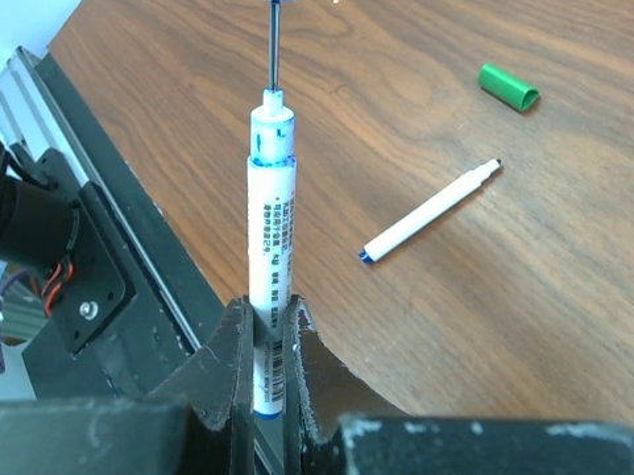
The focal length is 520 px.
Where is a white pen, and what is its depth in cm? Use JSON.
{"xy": [469, 181], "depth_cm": 26.0}
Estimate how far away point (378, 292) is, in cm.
27.4
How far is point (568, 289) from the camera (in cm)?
22.7
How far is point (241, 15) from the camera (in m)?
0.403
